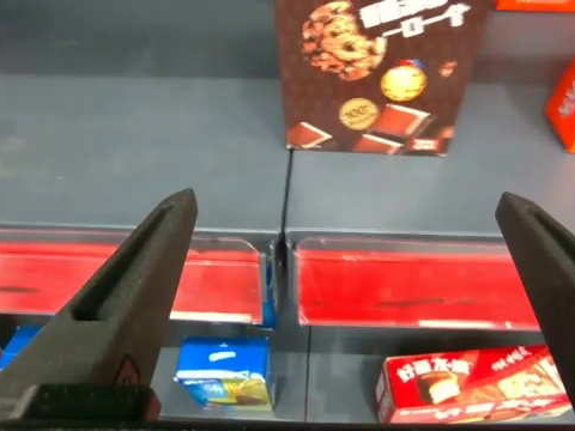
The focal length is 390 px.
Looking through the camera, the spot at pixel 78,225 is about 0.21 metres away.
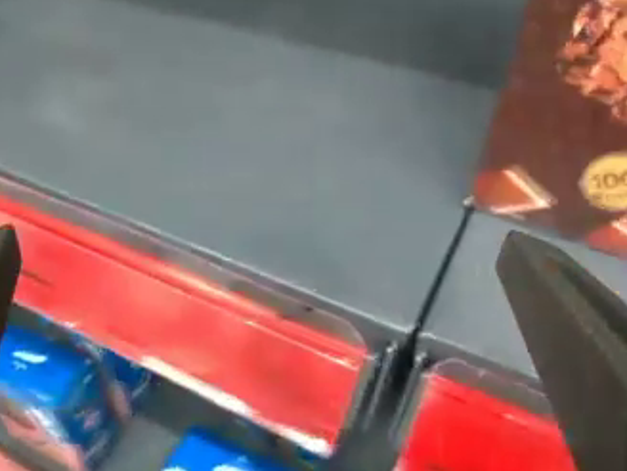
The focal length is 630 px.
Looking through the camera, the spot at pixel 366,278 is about 0.21 metres away.
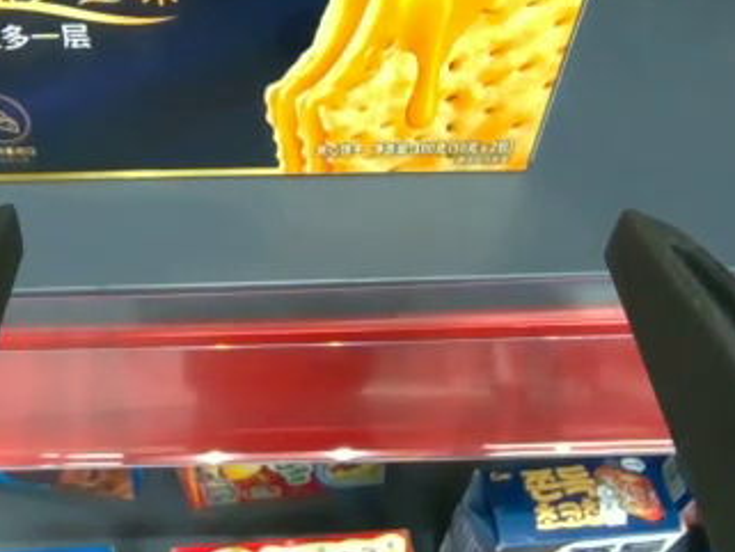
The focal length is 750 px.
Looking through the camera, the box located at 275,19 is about 0.17 metres away.
